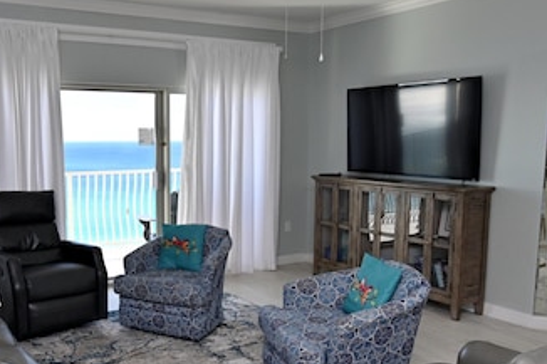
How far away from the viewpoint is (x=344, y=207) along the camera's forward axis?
18.0 feet

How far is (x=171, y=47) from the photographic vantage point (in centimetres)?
542

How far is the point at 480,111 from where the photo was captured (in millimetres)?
4648

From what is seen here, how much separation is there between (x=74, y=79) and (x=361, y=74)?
9.44 ft

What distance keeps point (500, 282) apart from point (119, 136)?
12.0 ft

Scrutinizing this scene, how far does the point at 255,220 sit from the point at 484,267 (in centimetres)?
227

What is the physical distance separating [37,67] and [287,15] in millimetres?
2633

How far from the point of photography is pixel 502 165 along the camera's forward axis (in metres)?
4.62

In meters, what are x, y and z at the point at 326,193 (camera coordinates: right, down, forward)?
(0.52, 0.13, 5.69)

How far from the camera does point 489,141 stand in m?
4.70

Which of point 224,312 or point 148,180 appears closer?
point 224,312

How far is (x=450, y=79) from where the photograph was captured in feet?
15.7

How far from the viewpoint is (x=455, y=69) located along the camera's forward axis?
4.91 m

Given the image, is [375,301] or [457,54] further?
[457,54]

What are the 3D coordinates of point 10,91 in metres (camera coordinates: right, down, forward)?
(-2.25, -0.78, 4.40)

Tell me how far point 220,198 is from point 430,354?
104 inches

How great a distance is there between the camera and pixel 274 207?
600 centimetres

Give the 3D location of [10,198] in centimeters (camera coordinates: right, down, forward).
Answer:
(-209, 13, 407)

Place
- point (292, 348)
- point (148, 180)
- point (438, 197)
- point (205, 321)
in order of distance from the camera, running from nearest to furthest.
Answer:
point (292, 348), point (205, 321), point (438, 197), point (148, 180)

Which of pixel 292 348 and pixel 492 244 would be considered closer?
pixel 292 348

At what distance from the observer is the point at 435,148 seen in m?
4.92

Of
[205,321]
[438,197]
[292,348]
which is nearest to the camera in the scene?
[292,348]

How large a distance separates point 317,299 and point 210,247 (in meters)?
1.06
